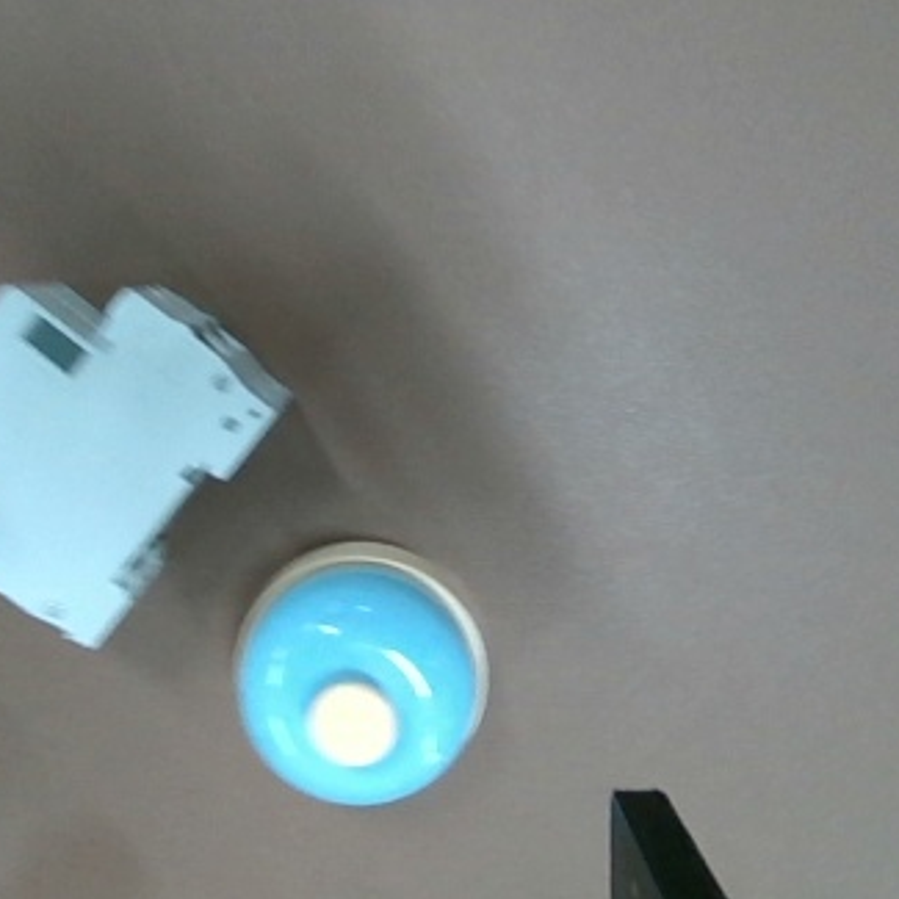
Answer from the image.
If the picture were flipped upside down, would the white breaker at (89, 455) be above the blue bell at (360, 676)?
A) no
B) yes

A

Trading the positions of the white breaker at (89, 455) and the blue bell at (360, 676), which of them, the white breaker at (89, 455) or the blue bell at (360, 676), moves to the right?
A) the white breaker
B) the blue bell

A

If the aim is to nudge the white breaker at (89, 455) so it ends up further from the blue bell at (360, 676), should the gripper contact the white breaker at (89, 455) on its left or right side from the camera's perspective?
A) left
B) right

B

